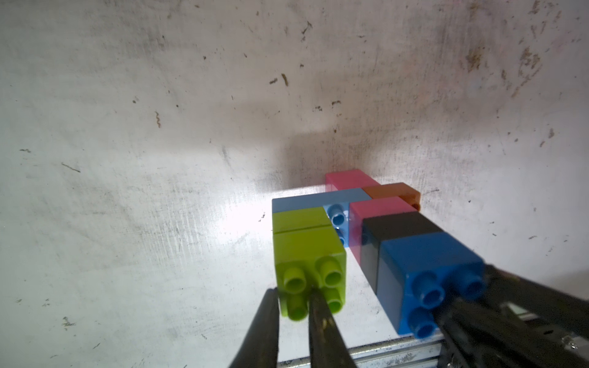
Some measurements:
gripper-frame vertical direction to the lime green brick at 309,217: up
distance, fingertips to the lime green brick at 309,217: 1.5 inches
